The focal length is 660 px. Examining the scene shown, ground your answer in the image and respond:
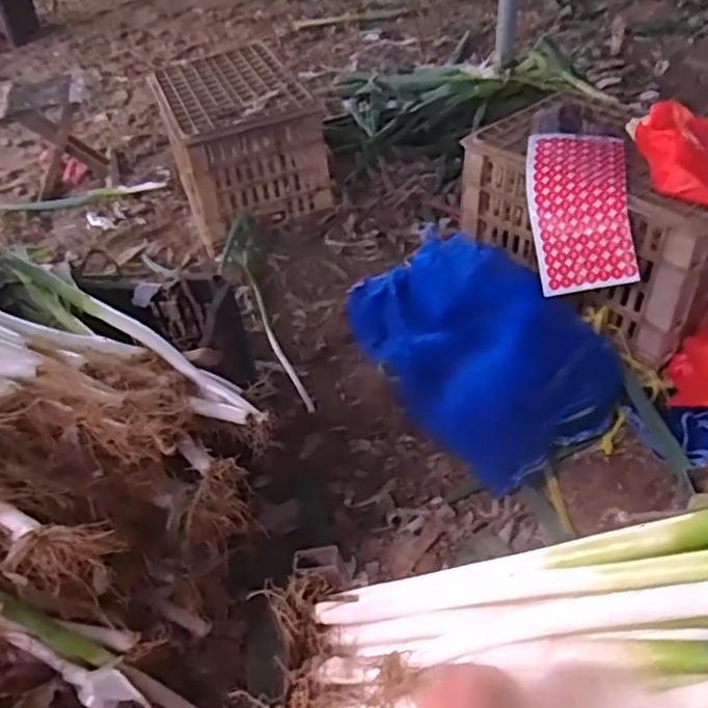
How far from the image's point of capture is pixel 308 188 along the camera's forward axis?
5.185ft

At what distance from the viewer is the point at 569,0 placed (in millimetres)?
2389

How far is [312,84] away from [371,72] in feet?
0.750

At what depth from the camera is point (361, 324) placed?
1.283 meters

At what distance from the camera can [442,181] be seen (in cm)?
167.4

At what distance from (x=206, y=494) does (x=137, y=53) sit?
2.299 metres

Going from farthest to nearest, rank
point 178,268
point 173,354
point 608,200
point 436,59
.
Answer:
point 436,59
point 178,268
point 608,200
point 173,354

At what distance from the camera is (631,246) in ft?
3.436

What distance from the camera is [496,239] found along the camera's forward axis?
4.278ft

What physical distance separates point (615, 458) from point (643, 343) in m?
0.233

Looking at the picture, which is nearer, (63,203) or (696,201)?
(696,201)

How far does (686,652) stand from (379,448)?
0.696m

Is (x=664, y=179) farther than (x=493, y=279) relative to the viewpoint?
No

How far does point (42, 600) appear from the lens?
0.618 meters

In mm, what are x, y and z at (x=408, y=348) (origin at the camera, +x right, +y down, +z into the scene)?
(99, -10, 1192)

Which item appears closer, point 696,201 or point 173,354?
point 173,354

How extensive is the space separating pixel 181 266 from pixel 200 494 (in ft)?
3.107

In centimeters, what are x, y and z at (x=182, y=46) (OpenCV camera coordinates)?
(-66.3, -118.8, 253.7)

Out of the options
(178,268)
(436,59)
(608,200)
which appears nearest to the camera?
(608,200)

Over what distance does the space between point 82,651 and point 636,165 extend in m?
1.064

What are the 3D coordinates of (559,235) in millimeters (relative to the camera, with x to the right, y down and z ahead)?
(346, -201, 1110)

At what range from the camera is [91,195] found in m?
1.821

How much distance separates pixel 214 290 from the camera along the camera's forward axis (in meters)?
1.063
